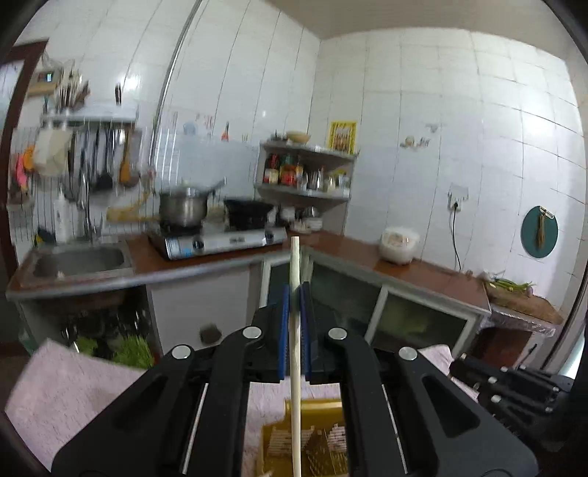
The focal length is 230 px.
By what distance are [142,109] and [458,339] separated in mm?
2029

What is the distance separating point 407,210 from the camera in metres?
1.482

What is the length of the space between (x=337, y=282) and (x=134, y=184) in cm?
128.8

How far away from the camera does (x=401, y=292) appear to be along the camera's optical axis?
39.05 inches

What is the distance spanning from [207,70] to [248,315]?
5.147 ft

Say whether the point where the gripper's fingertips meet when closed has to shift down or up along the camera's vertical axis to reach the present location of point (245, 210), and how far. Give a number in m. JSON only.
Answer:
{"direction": "up", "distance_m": 0.163}

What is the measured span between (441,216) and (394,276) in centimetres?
65.9

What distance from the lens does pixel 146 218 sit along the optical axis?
3.635 ft

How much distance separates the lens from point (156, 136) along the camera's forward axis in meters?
1.023

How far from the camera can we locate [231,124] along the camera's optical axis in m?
1.398

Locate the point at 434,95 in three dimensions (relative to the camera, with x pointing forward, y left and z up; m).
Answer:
(1.209, -1.042, 1.027)

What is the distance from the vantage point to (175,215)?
92.0cm

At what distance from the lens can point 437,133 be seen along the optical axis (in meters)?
1.255

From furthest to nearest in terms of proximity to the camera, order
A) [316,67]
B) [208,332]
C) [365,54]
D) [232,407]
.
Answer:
[316,67], [365,54], [208,332], [232,407]

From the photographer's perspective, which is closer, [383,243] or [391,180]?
[383,243]

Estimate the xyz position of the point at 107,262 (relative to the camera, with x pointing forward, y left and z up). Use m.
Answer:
(0.676, 0.742, -0.113)

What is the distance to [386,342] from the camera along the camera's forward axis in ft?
3.546

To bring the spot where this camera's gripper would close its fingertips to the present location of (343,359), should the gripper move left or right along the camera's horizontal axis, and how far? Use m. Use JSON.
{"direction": "right", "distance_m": 0.017}

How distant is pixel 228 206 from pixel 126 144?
69.4 centimetres

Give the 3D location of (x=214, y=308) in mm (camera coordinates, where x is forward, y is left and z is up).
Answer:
(1045, 395, -370)

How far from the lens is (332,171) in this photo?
5.863ft

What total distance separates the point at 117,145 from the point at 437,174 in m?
1.964

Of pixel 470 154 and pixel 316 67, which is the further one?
pixel 316 67

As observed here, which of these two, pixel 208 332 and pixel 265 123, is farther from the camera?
pixel 265 123

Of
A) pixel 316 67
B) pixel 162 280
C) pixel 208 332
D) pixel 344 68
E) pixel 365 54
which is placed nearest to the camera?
pixel 162 280

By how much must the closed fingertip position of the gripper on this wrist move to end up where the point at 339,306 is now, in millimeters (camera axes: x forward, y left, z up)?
(1169, -275, -402)

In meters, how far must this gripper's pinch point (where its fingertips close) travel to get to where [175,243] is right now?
0.837
